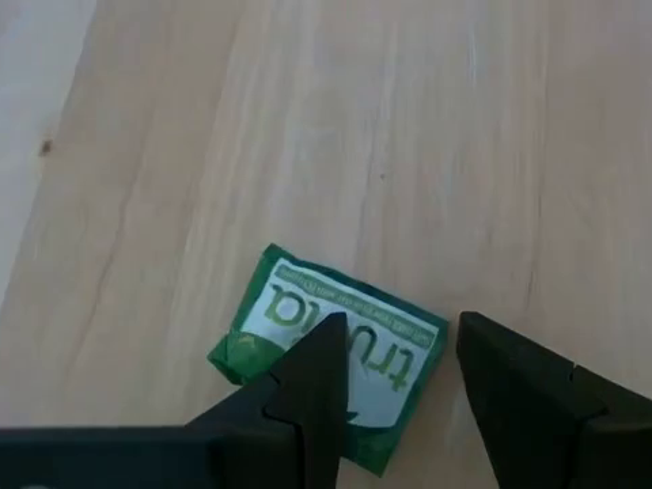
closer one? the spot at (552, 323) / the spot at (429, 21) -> The spot at (552, 323)
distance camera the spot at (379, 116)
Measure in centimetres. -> Approx. 12.3 centimeters
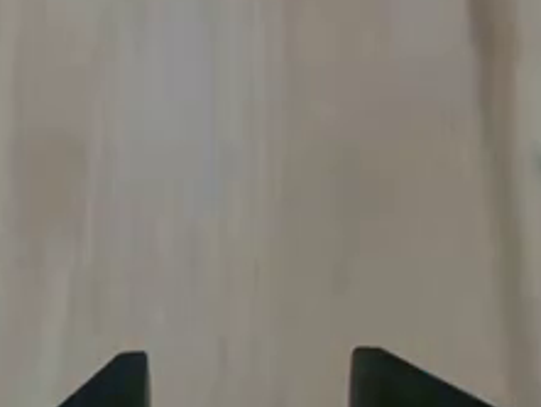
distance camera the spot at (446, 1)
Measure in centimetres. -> Approx. 21.1 centimeters
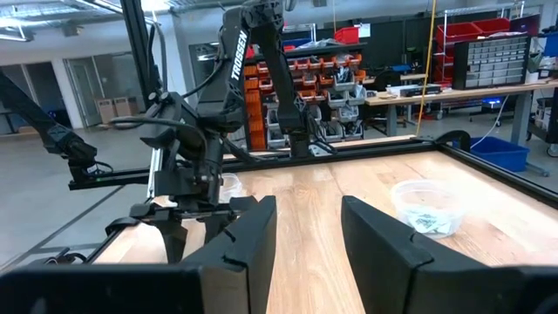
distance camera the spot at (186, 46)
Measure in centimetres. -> Approx. 474.5 centimeters
